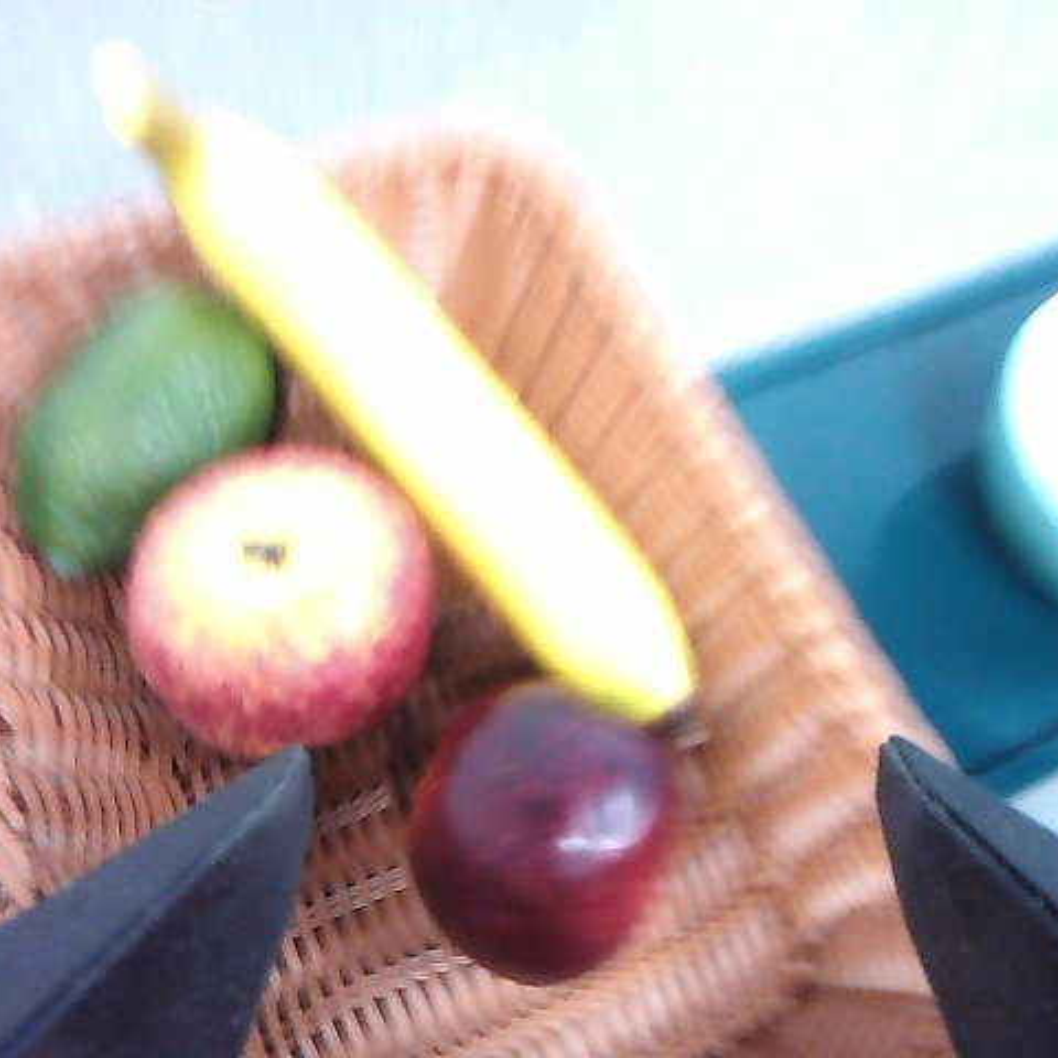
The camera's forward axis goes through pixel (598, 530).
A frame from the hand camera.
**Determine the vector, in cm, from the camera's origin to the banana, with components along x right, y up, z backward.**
(-7.9, 7.2, -25.2)

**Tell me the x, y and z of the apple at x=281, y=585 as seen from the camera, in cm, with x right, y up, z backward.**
(-6.9, -1.2, -21.7)

